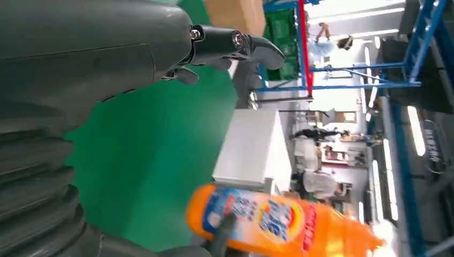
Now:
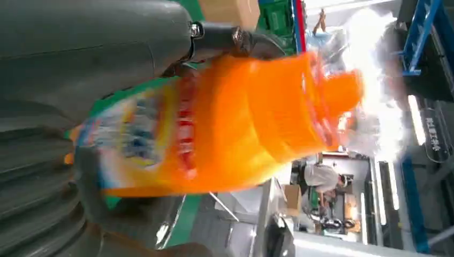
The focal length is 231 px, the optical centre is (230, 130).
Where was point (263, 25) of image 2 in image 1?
[266, 34]
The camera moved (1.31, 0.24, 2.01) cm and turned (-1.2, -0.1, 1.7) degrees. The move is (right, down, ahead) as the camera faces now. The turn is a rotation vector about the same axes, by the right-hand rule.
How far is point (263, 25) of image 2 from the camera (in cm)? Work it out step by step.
Same point in image 1: (266, 34)
Lens distortion: small
Corrected for the turn = (266, 34) rotated by (1.2, 0.1, -1.7) degrees = (264, 27)
Shift in y = 27 - 25 = 2 px, too small to triangulate
Depth ≈ 256.3 cm
